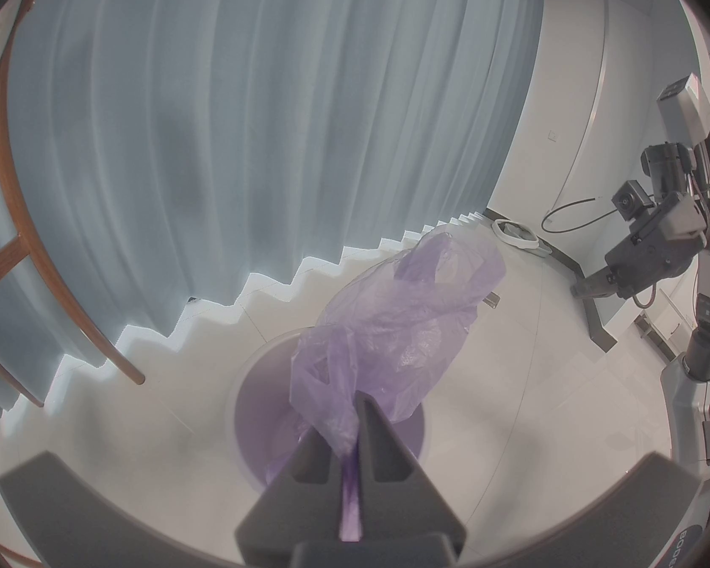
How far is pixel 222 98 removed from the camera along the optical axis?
289 mm

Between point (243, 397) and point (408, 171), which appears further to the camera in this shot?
point (408, 171)

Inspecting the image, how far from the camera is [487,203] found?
72.70 inches

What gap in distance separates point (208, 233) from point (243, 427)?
1.214 ft

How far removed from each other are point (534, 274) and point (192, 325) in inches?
69.95

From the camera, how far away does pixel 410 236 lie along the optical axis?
3.784 feet

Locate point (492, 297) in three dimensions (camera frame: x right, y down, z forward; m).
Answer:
(0.610, 0.061, 0.888)

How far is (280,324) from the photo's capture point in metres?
0.565

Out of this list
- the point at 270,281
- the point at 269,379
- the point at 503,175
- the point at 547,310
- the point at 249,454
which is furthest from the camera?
the point at 503,175

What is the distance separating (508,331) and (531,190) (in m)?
1.623

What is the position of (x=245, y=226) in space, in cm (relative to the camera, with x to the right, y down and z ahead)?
(-27.3, -14.5, 50.1)

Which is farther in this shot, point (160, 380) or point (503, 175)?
point (503, 175)

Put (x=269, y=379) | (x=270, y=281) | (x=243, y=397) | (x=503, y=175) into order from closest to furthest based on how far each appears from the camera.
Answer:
(x=243, y=397)
(x=269, y=379)
(x=270, y=281)
(x=503, y=175)

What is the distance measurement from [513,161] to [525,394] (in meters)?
1.938

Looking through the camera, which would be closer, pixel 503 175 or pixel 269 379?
pixel 269 379

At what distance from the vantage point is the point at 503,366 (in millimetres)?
593

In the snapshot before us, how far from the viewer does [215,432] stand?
0.327m

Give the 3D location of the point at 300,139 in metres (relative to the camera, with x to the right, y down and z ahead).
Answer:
(-0.111, -0.298, 0.395)

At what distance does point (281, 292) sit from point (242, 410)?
0.483 meters

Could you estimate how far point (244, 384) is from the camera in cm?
21.6

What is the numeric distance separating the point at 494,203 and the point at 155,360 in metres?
2.489

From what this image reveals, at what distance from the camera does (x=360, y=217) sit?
78.0 cm

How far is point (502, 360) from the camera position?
2.000 feet
